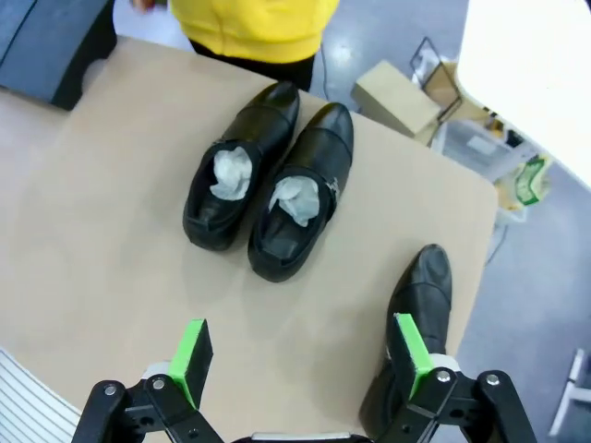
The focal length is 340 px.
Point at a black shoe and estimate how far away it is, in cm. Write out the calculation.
Position in the image: (261, 128)
Opposite edges: (212, 146), (264, 176)
Apparent size = √((264 − 212)² + (176 − 146)²) = 60 px
True size ≈ 7.2 cm
Depth = focal length × true size ÷ apparent size = 340 × 7.2 ÷ 60 = 40.8 cm
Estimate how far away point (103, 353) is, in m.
0.394
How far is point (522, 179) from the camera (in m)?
1.252
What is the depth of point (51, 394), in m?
0.482
